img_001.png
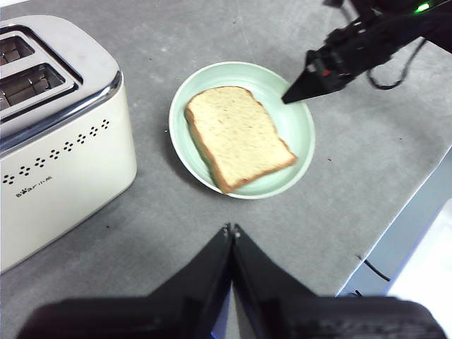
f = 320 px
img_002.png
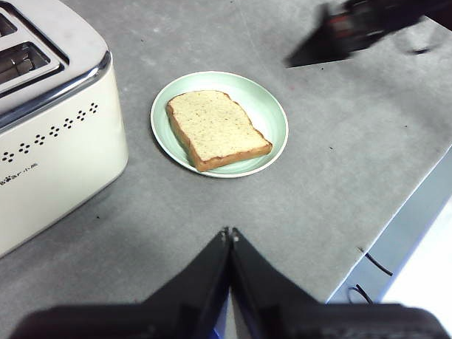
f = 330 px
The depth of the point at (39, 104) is 26.1 cm.
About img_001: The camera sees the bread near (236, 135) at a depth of 45.8 cm.
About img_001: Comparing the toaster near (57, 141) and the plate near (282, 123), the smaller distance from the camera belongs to the toaster.
